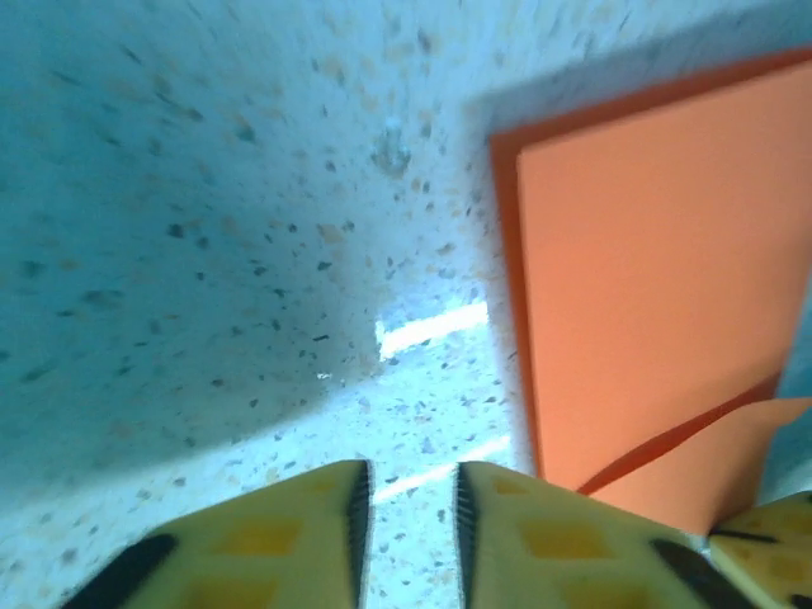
up-down alignment to the orange sheet @ 657,212, tool frame = up by 4cm
fingertip plane to the orange sheet @ 657,212 = 5cm
